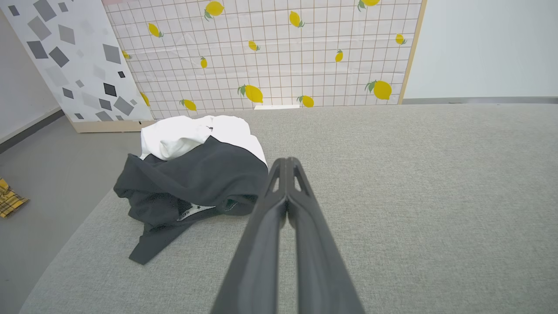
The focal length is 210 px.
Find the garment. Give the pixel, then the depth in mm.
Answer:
(192, 174), 237 mm

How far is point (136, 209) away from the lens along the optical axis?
225mm

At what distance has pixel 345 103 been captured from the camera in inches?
38.51

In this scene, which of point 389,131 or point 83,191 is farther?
point 83,191

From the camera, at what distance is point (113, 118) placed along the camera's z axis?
3.674 ft

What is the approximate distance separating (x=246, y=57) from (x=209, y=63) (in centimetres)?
16.9

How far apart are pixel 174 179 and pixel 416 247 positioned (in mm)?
265

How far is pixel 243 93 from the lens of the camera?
0.99 meters

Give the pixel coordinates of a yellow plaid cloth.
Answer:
[10,202]

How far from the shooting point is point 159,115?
1085 millimetres

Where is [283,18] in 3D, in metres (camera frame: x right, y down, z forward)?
(0.013, -0.495, 0.801)

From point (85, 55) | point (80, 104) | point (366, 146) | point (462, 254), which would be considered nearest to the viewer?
point (462, 254)

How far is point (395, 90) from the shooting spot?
3.054 ft

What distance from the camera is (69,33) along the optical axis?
0.87 metres

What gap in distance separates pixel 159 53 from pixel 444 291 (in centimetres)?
112.4

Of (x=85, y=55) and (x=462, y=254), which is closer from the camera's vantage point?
(x=462, y=254)

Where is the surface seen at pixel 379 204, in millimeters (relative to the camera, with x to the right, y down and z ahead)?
(121, 68, 256)

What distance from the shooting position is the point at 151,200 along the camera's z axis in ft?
0.75

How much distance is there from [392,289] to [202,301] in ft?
0.59
